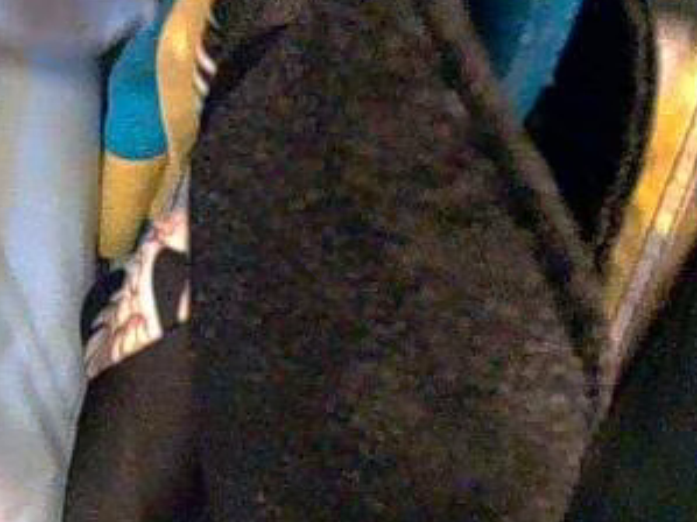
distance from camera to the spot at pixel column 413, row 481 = 5.6 cm.
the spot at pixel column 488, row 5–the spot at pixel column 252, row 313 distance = 2.5 cm.
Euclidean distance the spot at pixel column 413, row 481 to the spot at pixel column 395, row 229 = 1.5 cm.
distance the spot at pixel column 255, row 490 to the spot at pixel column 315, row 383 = 0.9 cm.
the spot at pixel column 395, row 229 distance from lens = 5.6 cm.
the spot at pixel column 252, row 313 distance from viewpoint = 6.1 cm.
